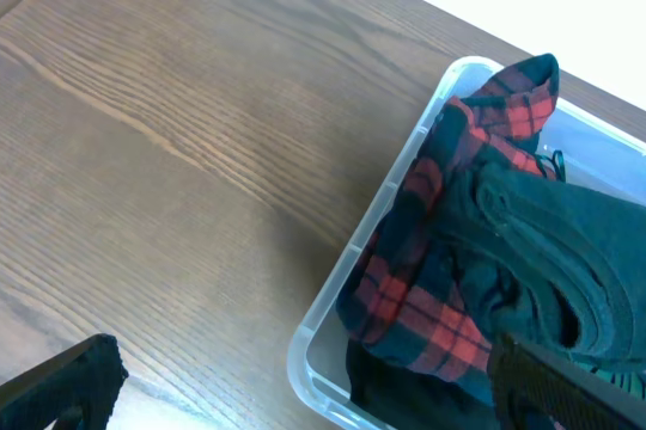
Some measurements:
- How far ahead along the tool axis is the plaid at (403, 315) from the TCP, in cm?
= 11.5
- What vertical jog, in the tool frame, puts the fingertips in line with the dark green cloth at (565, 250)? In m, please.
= down: 0.037
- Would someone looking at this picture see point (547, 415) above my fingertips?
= no
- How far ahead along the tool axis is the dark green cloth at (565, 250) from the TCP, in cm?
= 11.1
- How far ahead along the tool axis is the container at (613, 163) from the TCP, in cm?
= 21.3
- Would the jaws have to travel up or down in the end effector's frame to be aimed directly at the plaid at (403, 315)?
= down
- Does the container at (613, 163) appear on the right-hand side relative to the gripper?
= yes
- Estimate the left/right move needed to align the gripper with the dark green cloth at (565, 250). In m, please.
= right: 0.148
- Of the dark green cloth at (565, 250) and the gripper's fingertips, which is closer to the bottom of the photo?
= the gripper's fingertips
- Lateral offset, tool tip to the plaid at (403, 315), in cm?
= right: 6.6
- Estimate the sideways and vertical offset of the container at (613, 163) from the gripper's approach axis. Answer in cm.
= right: 24.3; down: 2.1
